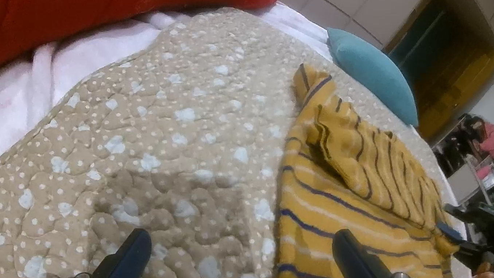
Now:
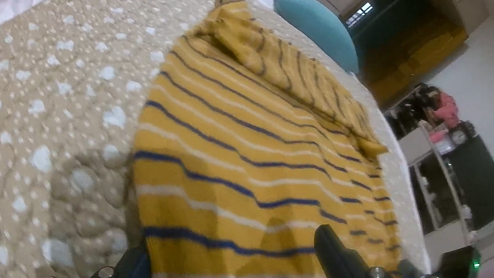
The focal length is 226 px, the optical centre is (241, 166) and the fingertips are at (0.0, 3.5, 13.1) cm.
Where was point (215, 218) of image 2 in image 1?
out of view
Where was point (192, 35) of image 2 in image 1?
[295, 158]
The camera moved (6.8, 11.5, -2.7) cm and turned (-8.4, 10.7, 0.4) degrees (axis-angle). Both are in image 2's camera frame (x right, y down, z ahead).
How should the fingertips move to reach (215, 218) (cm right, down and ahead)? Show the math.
Same point in image 1: out of view, so can't triangulate
Depth by eye ≈ 12.3 cm
Right of the camera = (x − centre x) × depth / focal length = (215 − 241) × 12.3 / 226 = -1.4 cm
Down from the camera = (y − centre y) × depth / focal length = (218 − 166) × 12.3 / 226 = 2.8 cm
Offset = (right, down, depth) − fingertips = (-1.4, 2.8, 12.3) − (0.0, 3.5, 13.1) = (-1.4, -0.7, -0.8) cm
Between the fingers? yes
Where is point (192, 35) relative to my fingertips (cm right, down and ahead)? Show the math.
Same point in image 1: (295, 158)
Lens distortion: too large to triangulate
Depth by eye ≈ 22.4 cm
Right of the camera ≈ -5.7 cm
Down from the camera ≈ -15.0 cm
Offset = (right, down, depth) − fingertips = (-5.7, -15.0, 22.4) − (0.0, 3.5, 13.1) = (-5.7, -18.5, 9.3) cm
Between the fingers? no
